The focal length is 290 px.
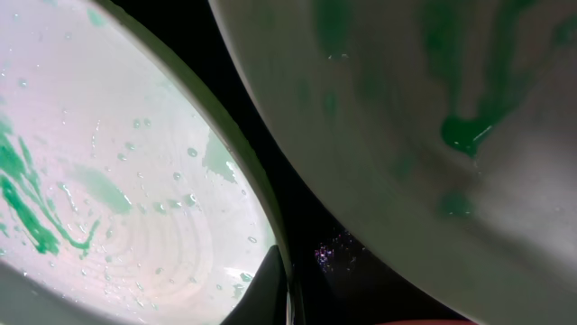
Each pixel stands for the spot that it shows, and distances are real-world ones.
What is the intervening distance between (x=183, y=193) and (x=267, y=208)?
1.23 inches

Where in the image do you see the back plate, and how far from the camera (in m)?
(451, 108), 0.069 m

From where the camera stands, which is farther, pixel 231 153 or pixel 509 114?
pixel 231 153

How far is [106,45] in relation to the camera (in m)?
0.082

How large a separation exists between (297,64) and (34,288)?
0.622 feet

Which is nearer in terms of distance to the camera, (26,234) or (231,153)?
(231,153)

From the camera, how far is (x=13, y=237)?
0.472ft

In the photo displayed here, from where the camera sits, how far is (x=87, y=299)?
0.156 meters

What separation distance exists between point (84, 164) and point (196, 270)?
2.33 inches

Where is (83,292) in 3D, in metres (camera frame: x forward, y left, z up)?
(0.155, 0.109, -0.070)

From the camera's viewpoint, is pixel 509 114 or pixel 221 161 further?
pixel 221 161

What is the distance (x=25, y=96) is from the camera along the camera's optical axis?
9.8 cm

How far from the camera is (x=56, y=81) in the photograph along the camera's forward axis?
0.092 m

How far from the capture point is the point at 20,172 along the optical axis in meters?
0.118

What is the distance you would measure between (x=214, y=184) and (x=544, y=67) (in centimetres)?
9.0

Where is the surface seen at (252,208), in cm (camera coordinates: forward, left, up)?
(9.6, 1.1, -1.6)

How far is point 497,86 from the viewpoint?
65 millimetres

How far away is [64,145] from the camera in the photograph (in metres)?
0.104
